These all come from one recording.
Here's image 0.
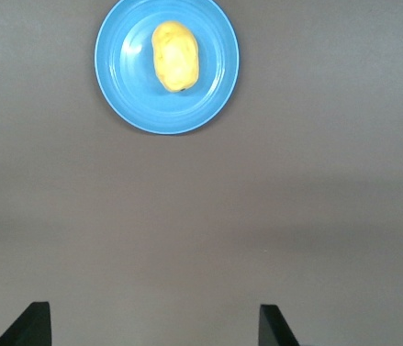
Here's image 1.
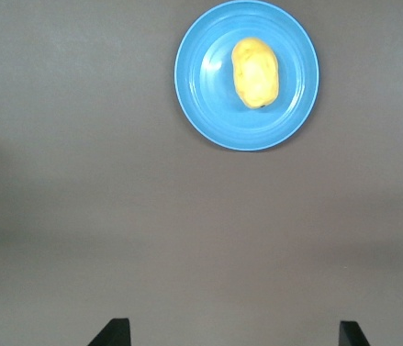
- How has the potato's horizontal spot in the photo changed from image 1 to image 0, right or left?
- Left
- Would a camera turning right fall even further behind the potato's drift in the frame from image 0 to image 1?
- No
